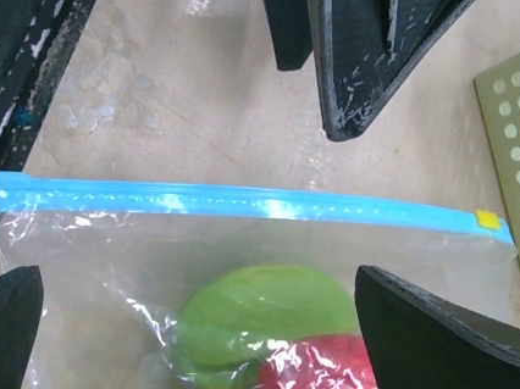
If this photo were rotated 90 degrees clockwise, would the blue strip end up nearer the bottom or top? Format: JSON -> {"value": "top"}
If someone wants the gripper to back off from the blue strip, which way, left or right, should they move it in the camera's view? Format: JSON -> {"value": "right"}
